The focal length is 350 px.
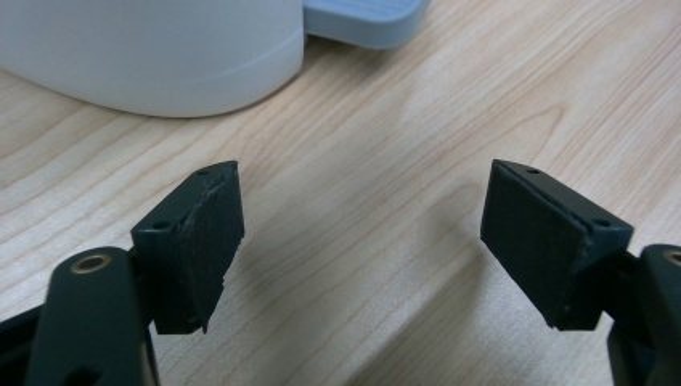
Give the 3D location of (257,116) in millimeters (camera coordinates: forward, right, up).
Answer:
(127, -30, 28)

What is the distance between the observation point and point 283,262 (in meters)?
0.105

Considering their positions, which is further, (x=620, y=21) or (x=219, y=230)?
(x=620, y=21)

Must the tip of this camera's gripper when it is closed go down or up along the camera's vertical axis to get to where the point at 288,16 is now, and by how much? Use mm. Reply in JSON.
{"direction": "up", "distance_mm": 48}

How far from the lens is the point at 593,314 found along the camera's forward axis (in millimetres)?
71

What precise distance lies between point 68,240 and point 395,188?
10.4 centimetres

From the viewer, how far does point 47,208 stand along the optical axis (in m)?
0.111

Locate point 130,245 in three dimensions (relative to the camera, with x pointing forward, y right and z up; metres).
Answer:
(0.106, -0.064, -0.016)

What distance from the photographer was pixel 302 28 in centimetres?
11.2

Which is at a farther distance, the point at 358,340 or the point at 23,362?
the point at 358,340

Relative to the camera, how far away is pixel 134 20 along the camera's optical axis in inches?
3.51

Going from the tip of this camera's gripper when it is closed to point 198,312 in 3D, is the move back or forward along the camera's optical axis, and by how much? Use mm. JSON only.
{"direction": "back", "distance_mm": 38}

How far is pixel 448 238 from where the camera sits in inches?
4.29

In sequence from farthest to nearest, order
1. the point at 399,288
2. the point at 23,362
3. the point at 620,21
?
the point at 620,21
the point at 399,288
the point at 23,362

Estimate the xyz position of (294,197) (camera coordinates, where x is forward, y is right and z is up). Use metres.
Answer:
(0.114, -0.015, -0.001)

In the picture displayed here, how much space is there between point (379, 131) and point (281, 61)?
0.041 metres

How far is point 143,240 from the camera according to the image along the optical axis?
2.51 inches

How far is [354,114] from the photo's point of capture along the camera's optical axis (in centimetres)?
12.8

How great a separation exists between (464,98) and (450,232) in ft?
0.178

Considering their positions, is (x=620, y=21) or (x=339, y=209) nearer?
(x=339, y=209)

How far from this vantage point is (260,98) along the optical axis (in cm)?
12.5

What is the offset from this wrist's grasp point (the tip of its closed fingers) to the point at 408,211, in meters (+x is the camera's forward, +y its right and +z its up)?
(0.005, 0.017, -0.011)

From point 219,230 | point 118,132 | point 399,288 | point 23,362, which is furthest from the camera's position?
point 118,132

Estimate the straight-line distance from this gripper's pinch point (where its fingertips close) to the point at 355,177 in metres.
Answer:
0.009

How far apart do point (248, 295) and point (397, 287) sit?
44mm

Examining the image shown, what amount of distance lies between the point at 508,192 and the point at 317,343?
2.53 inches

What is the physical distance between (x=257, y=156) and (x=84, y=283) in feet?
0.228
